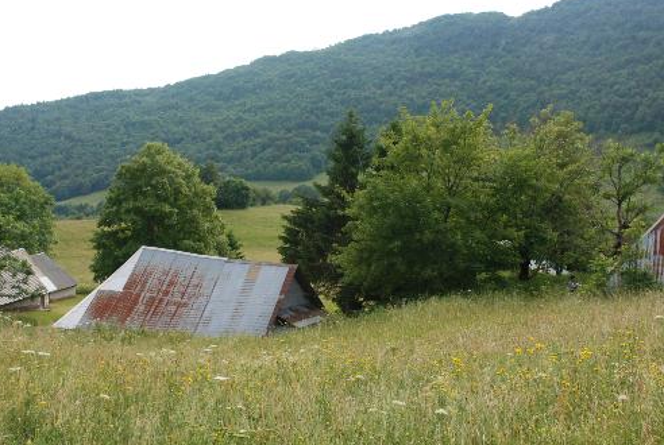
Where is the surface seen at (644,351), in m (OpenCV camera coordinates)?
(3.60, 1.49, 7.38)

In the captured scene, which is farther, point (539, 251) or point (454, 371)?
point (539, 251)

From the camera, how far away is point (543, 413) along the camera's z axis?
5607 mm

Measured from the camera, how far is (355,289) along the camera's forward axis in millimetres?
34667

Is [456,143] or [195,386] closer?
[195,386]

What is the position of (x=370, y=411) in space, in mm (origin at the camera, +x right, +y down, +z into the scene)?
(347, 1740, 5703)

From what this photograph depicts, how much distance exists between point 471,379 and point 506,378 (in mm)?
384

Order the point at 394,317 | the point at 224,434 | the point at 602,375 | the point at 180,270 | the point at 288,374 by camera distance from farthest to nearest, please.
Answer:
the point at 180,270 > the point at 394,317 > the point at 288,374 > the point at 602,375 > the point at 224,434

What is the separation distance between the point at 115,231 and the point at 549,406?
1775 inches

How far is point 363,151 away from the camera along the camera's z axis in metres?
39.0

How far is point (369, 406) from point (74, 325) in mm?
21249

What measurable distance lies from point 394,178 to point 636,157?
14.1 metres

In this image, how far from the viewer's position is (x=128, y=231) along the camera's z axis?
46.3 meters

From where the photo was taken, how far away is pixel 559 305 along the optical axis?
55.0ft

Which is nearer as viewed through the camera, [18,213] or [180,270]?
[180,270]

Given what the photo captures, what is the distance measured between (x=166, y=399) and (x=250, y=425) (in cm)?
145

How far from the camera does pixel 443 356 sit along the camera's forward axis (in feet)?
29.3

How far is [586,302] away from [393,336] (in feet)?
20.4

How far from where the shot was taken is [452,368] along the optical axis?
7.77 metres

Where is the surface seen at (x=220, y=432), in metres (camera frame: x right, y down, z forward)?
(-1.00, 1.87, 5.47)

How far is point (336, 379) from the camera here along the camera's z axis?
774cm

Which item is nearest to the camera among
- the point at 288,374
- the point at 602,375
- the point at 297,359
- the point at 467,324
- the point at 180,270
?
the point at 602,375

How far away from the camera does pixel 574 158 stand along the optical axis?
105 ft
